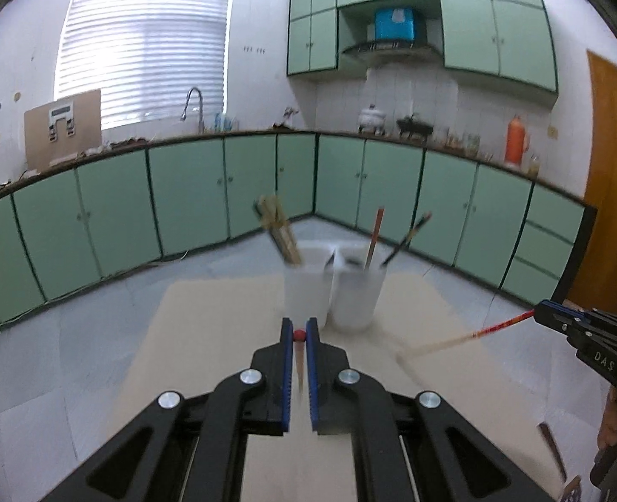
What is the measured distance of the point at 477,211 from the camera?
4.413ft

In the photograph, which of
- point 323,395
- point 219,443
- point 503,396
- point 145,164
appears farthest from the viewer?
point 145,164

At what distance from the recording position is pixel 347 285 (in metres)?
0.370

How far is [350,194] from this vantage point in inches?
79.89

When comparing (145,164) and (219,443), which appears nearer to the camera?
(219,443)

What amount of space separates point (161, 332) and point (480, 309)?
1.527m

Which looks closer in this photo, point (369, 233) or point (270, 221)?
point (270, 221)

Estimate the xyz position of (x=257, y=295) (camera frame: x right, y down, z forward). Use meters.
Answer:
(-0.096, 0.084, 0.482)

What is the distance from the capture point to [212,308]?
0.439 m

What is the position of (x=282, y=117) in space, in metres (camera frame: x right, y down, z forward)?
(-0.251, -1.338, 2.379)

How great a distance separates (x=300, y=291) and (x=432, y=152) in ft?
4.937

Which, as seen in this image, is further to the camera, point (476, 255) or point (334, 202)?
point (334, 202)

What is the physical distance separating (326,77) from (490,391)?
2726 mm

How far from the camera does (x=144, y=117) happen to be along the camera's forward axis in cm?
149.4

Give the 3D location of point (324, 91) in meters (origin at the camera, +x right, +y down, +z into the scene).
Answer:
(0.184, -1.745, 2.481)

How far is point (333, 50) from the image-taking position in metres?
1.739

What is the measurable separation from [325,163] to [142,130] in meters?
1.507

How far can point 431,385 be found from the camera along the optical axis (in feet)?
1.004

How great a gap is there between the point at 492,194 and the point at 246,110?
2.062 m

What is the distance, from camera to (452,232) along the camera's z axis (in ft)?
4.937

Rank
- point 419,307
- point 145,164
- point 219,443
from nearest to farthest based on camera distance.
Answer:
1. point 219,443
2. point 419,307
3. point 145,164

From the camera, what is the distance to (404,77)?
1.831m

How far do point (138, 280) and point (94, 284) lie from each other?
33.0 centimetres
